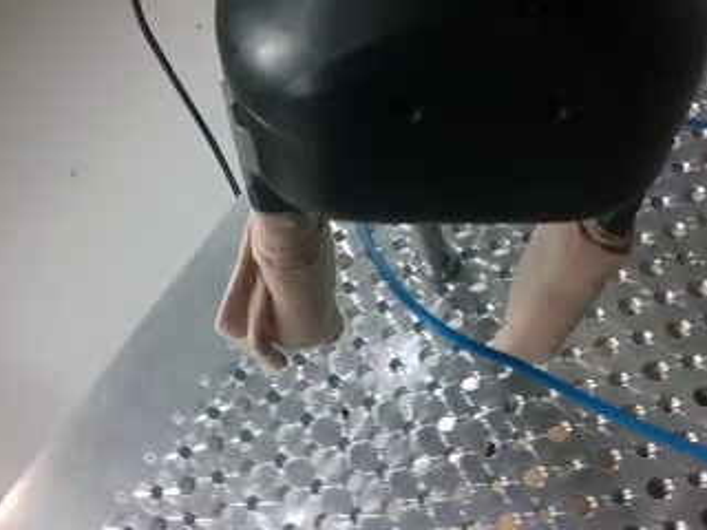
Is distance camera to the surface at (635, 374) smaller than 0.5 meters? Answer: Yes
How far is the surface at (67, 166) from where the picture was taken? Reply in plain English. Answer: 1.37 meters, roughly.
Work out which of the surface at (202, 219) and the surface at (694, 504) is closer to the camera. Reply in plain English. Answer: The surface at (694, 504) is closest.
